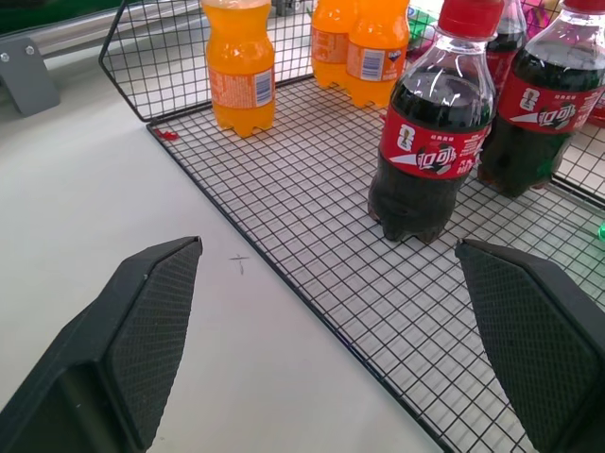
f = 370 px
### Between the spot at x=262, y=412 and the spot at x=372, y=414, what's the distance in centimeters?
5.7

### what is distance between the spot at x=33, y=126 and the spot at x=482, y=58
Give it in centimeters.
40.6

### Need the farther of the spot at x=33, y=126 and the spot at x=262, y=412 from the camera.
spot at x=33, y=126

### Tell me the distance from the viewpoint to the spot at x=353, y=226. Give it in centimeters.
29.1

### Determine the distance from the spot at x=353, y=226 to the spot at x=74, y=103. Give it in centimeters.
34.2

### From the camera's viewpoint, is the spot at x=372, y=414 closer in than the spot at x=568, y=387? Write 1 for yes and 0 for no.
0

